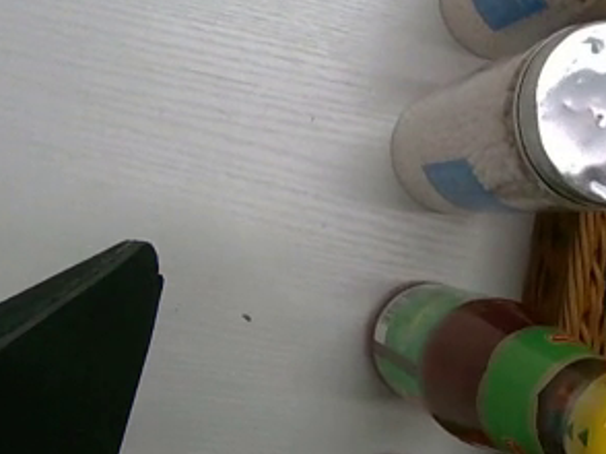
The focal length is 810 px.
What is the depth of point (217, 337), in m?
0.350
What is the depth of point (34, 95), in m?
0.334
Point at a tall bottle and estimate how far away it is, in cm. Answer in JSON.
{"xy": [501, 380], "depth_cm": 24.2}
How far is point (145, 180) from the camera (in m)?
0.345
